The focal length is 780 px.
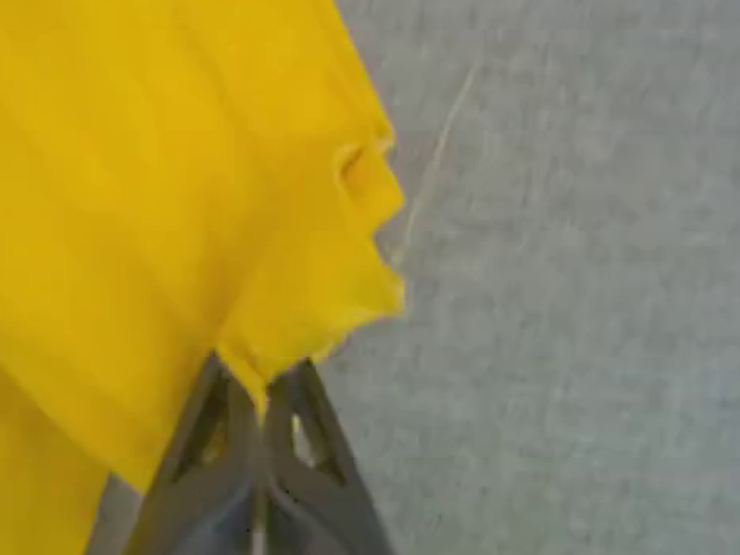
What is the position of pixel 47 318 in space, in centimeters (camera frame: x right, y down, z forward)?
(-4.7, 0.6, 10.7)

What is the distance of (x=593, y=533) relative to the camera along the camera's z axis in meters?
0.123

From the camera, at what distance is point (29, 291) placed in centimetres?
10.7

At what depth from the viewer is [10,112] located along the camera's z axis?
0.107 m

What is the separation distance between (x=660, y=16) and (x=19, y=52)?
90 millimetres

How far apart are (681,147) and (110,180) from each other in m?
0.081

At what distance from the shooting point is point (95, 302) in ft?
0.355

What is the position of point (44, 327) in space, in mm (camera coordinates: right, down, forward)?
(-47, 7, 107)

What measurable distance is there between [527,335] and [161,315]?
2.10 inches

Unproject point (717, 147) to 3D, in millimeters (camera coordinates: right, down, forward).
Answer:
(48, -18, 118)

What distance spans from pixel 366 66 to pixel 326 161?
1.6 cm

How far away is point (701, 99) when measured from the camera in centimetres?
11.7

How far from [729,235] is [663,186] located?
12 mm

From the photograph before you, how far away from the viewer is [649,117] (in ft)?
0.384

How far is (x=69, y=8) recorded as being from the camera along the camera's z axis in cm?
10.6

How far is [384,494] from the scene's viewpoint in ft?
0.396

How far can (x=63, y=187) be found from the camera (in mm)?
108

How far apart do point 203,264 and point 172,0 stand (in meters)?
0.038
